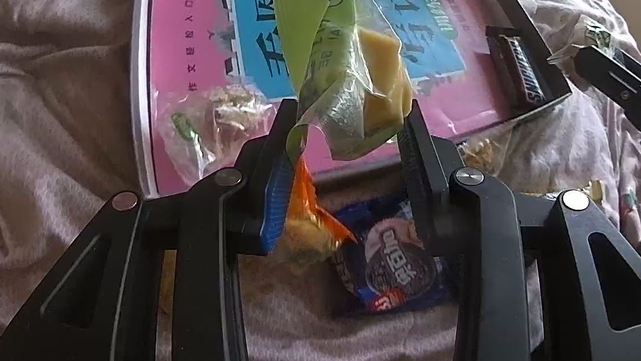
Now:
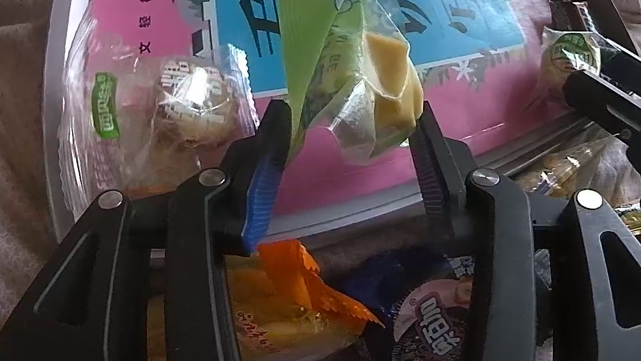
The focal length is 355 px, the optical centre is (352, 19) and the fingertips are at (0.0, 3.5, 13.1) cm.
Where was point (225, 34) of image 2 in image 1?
[247, 62]
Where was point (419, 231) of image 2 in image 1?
[384, 191]
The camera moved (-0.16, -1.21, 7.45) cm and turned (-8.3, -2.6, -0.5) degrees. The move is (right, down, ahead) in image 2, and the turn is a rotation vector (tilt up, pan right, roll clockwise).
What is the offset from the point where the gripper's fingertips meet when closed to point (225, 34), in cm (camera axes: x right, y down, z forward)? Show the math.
Same point in image 1: (247, 62)
Lens distortion: small
With the camera's turn undone = (247, 62) rotated by (8.3, 2.6, 0.5) degrees = (265, 9)
Shift in x = 265 - 225 = 40 px
Pixels from centre = 265 - 352 = -87 px
Depth = (focal length × move right - pixels from centre × move ahead) / shift = (355 × (-0.16) - (-87) × 7.45) / 40 = (-56.8 - (-648.15)) / 40 = 591.35 / 40 = 14.8 cm
Right of the camera ≈ -5.6 cm
Down from the camera ≈ 0.7 cm
From the fingertips = (right, down, depth) - fingertips = (-5.6, 0.7, 14.8) - (0.0, 3.5, 13.1) = (-5.6, -2.8, 1.7) cm
Between the fingers? no
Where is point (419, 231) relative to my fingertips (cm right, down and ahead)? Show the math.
Same point in image 1: (384, 191)
Lens distortion: too large to triangulate
Depth ≈ 11.6 cm
Right of the camera ≈ 2.5 cm
Down from the camera ≈ 8.1 cm
From the fingertips = (right, down, depth) - fingertips = (2.5, 8.1, 11.6) - (0.0, 3.5, 13.1) = (2.5, 4.6, -1.5) cm
Between the fingers? no
